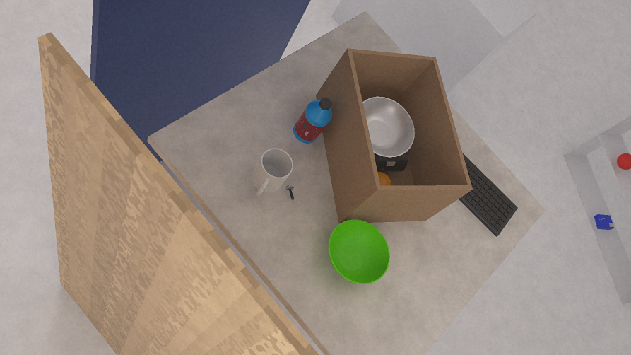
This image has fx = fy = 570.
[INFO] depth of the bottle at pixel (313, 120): 1.42 meters
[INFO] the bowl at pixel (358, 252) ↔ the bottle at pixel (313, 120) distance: 0.35 meters
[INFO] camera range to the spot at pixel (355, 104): 1.37 meters
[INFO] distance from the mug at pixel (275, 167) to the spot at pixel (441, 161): 0.43 meters
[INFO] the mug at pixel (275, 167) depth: 1.45 meters
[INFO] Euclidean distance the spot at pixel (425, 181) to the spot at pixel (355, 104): 0.32 meters
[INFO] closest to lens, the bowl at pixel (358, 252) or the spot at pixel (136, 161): the spot at pixel (136, 161)
